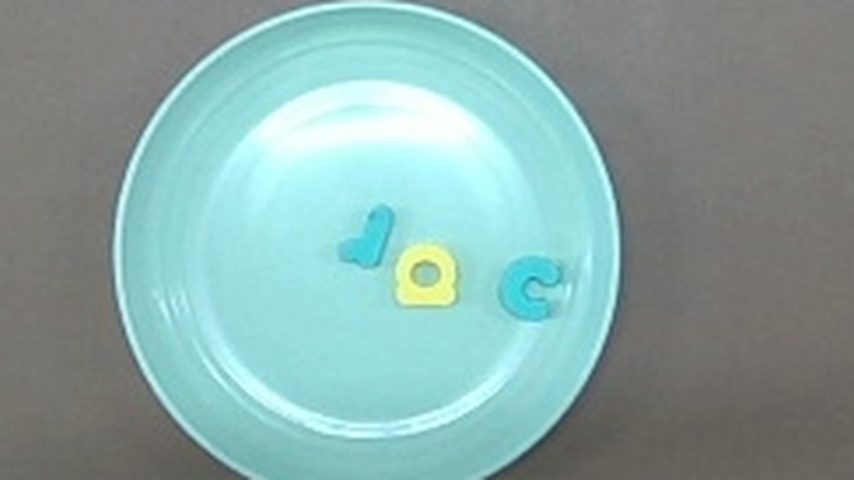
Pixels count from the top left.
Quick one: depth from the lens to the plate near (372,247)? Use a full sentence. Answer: In camera coordinates, the plate near (372,247) has a depth of 0.545 meters.
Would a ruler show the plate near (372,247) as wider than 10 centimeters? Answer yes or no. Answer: Yes
